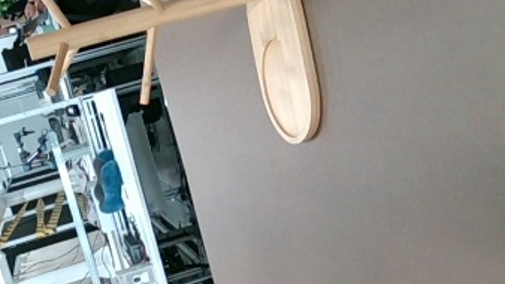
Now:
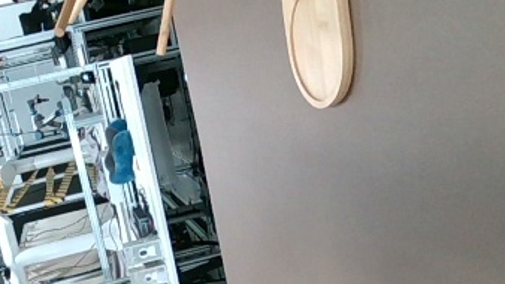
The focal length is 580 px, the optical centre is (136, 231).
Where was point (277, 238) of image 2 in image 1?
[264, 262]
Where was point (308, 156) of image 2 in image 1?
[287, 186]
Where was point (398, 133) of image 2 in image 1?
[364, 166]
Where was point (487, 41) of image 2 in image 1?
[432, 88]
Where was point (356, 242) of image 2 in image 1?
[336, 265]
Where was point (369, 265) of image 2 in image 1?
out of view
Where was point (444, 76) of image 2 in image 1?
[399, 117]
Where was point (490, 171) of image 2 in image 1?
[445, 200]
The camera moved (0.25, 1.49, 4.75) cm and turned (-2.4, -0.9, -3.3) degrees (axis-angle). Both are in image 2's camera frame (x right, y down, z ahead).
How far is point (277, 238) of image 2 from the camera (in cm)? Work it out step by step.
In image 1: (264, 262)
Lens distortion: small
Corrected for the turn = (264, 262) rotated by (2.4, 0.9, 3.3) degrees = (272, 245)
Shift in y = 245 − 238 = 7 px, too small to triangulate
Estimated depth ≈ 99.3 cm
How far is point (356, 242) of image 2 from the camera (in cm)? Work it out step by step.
In image 1: (336, 265)
Lens distortion: small
Corrected for the turn = (336, 265) rotated by (2.4, 0.9, 3.3) degrees = (344, 253)
Shift in x = 344 − 356 = -12 px
Pixels from centre = 344 − 136 = 208 px
Depth = (focal length × move right − pixels from centre × move ahead) / shift = (580 × 0.25 − 208 × 4.75) / (-12) = (145 − 988) / (-12) = -843 / (-12) = 70.2 cm
